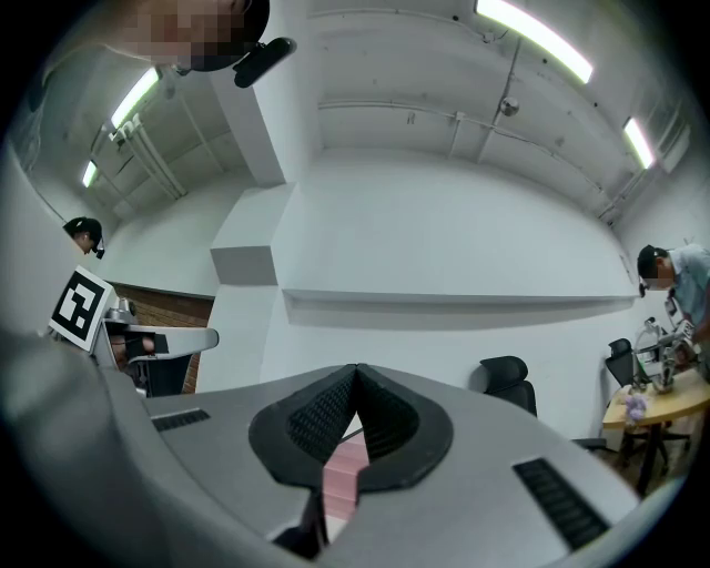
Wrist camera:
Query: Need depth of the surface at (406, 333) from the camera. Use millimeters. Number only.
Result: 856
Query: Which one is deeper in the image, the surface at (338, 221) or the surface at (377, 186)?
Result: surface at (377, 186)
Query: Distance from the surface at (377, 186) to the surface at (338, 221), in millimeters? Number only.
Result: 470
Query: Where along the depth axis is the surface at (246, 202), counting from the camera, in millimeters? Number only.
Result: 898
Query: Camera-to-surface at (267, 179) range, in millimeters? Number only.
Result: 923
